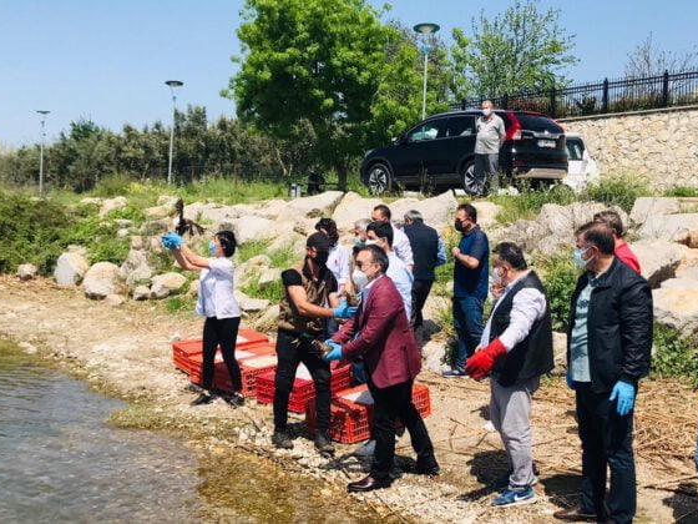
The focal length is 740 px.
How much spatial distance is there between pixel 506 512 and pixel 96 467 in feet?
10.6

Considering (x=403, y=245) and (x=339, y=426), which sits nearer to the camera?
(x=339, y=426)

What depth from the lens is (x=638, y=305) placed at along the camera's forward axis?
4.36 metres

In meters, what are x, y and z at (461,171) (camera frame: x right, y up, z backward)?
(2.09, 1.68, -13.72)

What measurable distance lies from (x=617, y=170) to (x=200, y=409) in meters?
15.9

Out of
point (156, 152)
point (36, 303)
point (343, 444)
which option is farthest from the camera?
point (156, 152)

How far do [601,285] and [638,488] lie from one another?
5.88ft

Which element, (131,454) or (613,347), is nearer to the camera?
(613,347)

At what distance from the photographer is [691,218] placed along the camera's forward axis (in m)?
10.4

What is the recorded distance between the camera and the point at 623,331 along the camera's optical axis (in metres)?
4.40

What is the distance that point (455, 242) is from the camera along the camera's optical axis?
1129cm

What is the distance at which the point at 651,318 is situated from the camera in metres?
4.41

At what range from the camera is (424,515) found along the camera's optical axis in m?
5.05

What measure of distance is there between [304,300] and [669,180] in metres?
15.8

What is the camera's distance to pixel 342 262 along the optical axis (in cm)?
759

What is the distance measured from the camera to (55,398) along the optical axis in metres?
7.94

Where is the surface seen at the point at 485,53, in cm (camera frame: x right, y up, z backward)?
(568, 869, -3078)

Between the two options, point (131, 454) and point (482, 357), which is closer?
point (482, 357)

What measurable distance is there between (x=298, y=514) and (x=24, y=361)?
19.6ft

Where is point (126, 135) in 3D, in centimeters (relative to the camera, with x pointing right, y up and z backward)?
(-1124, 639, -3729)

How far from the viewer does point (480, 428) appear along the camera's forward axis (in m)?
6.70

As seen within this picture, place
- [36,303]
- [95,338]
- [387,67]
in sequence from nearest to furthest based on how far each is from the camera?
[95,338] → [36,303] → [387,67]

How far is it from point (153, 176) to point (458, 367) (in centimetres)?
3030
